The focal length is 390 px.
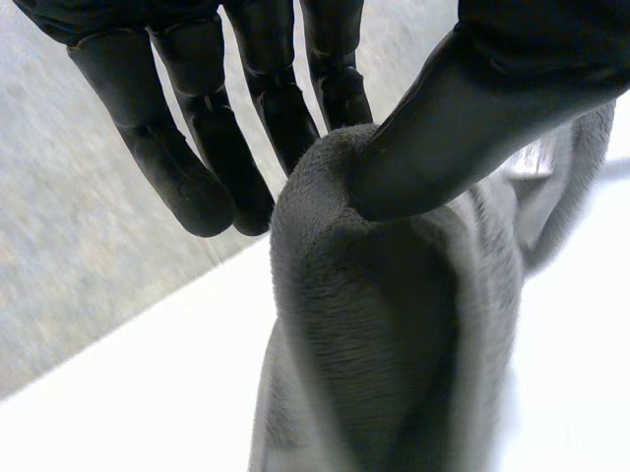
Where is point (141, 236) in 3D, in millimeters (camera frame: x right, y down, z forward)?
(-309, -5, 681)

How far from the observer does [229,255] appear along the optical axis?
765 millimetres

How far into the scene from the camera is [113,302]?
0.66 meters

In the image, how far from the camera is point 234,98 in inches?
30.03

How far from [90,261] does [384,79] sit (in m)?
0.77

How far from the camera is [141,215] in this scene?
681 millimetres

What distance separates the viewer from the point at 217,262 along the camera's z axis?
0.75 metres

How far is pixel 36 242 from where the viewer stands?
60.4cm

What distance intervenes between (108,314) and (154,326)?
0.12 metres

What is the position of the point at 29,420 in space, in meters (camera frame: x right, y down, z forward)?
(-0.364, 0.230, 0.486)

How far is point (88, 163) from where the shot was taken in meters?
0.64

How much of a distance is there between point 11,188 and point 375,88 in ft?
2.52

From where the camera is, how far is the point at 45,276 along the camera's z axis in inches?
24.04

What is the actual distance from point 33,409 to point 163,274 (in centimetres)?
27.0

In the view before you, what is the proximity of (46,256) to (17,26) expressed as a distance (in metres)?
0.35

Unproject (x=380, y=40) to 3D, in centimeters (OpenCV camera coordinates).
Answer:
(15.9, -48.9, 94.4)

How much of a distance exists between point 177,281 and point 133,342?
163mm

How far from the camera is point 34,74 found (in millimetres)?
598
